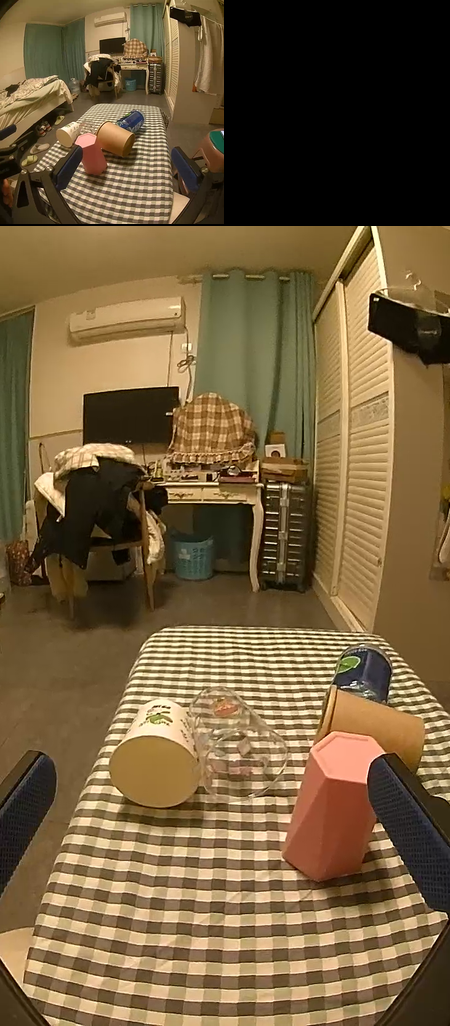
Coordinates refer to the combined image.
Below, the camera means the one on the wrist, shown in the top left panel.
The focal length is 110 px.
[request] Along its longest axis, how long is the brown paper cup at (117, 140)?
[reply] Measured end to end, the brown paper cup at (117, 140) is approximately 10.4 centimetres.
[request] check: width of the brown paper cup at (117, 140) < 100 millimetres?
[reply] Yes
